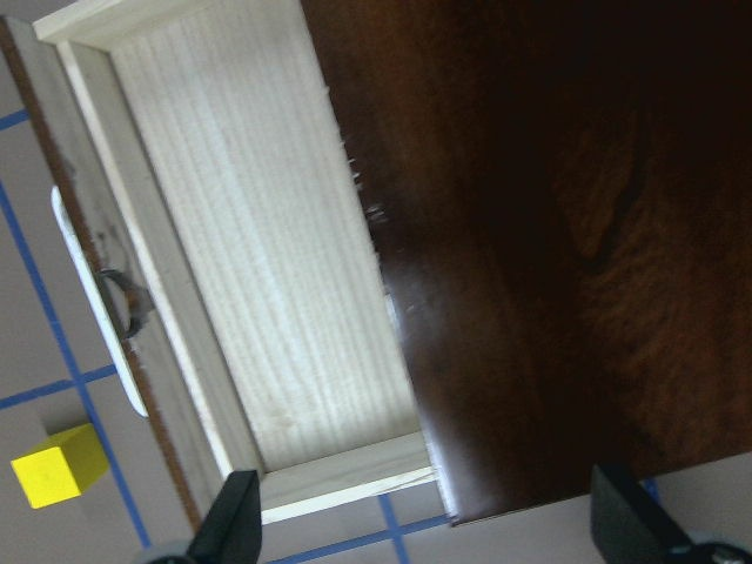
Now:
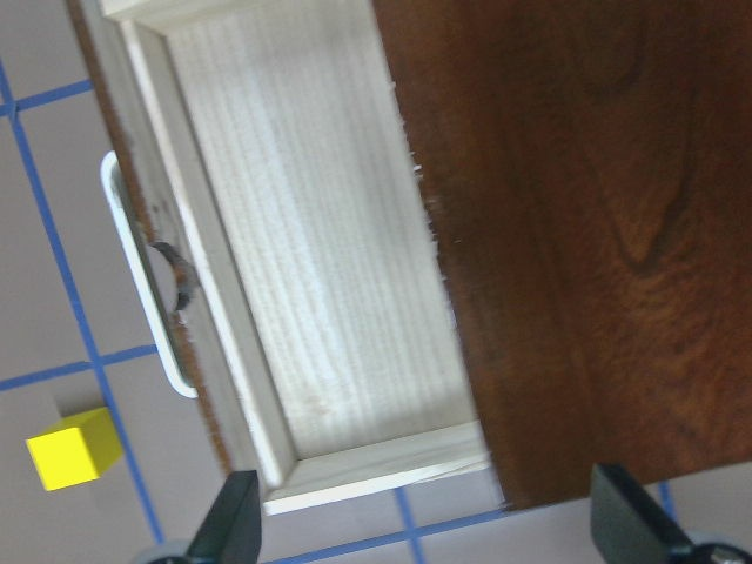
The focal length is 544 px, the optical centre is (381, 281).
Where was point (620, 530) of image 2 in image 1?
on the gripper
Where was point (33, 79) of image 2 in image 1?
out of view
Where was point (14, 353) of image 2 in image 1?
out of view
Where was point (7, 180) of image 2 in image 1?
out of view
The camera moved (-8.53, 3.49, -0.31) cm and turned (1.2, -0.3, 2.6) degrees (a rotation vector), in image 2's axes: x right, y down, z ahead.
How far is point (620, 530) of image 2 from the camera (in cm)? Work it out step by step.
In image 1: it moves with the camera, so can't triangulate
Estimated depth ≈ 12.7 cm
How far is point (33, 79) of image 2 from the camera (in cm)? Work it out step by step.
In image 1: out of view, so can't triangulate
Estimated depth ≈ 47.2 cm
